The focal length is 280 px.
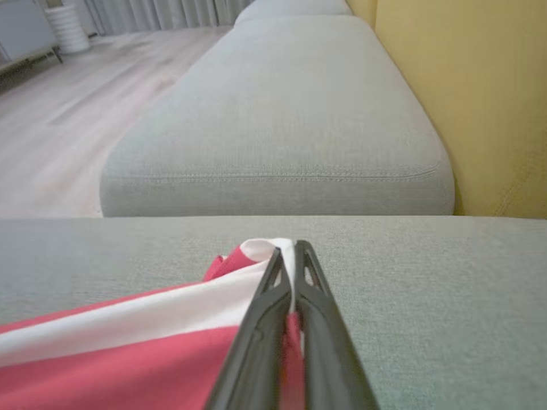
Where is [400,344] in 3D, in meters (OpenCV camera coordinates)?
(0.078, 0.086, 0.161)

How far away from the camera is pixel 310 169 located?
0.389 m

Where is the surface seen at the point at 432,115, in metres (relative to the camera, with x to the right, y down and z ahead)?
(0.295, -0.166, 0.513)

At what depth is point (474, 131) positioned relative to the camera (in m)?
0.385

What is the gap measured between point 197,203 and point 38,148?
130.9 cm

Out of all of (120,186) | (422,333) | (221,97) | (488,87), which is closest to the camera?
(422,333)

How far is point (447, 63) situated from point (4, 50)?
2.703 meters

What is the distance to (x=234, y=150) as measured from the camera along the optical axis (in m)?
0.419

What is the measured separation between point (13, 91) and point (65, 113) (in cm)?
84.6

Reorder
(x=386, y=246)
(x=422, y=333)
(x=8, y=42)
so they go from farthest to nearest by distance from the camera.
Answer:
(x=8, y=42), (x=386, y=246), (x=422, y=333)

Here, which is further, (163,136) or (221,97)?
(221,97)

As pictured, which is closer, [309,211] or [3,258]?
[3,258]

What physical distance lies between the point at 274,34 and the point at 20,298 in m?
0.908

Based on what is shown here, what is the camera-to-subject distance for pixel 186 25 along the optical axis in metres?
3.105

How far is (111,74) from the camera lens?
2048 mm

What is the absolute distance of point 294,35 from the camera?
0.854 metres

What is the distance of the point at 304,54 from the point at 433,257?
2.053 feet

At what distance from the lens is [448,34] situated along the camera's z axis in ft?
1.560

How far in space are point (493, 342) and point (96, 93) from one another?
2.157m

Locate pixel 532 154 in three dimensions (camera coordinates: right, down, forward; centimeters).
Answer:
(29.9, -6.0, 30.4)

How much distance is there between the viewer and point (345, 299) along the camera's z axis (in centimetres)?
19.0

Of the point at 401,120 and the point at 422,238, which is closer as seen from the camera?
the point at 422,238

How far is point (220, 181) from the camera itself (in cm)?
40.6
